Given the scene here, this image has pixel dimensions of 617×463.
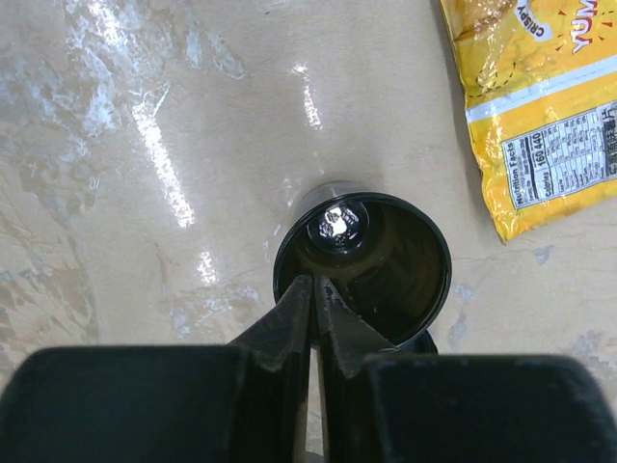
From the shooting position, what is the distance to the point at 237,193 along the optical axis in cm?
26.8

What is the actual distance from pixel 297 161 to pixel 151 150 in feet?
0.321

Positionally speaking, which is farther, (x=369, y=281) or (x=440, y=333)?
(x=440, y=333)

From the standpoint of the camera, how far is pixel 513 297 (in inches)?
12.49

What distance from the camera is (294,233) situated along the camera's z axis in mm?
178

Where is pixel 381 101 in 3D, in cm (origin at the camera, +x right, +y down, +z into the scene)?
(4.4, -9.1, 25.4)

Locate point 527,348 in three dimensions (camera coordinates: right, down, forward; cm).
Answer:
(19.1, 10.0, 33.8)

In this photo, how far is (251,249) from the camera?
0.929 ft

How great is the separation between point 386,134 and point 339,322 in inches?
7.69

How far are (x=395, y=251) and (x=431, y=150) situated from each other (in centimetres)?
7.8

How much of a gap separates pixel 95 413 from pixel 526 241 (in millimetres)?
327

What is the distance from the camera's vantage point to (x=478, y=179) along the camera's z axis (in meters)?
0.278

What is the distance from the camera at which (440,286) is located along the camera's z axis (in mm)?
199

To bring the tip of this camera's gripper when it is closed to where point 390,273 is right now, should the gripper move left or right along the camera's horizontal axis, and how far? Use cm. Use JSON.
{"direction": "right", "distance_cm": 5.0}

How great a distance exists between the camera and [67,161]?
0.822 feet

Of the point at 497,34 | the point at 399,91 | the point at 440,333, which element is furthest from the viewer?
the point at 440,333

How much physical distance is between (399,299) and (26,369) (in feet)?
0.691

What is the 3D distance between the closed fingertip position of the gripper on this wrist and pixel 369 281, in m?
0.116

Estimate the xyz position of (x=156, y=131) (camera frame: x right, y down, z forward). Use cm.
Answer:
(-10.5, -7.0, 24.9)

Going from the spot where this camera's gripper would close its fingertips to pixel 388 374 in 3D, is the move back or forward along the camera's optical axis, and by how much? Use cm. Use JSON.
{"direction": "back", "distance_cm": 11.7}

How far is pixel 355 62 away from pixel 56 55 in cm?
18.5

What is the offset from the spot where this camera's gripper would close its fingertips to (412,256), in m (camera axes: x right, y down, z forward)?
(0.059, -0.007, 0.080)

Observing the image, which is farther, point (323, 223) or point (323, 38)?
point (323, 223)

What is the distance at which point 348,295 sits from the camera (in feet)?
0.845

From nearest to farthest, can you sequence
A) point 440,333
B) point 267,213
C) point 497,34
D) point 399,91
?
point 497,34, point 399,91, point 267,213, point 440,333

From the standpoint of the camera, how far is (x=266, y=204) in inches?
10.71
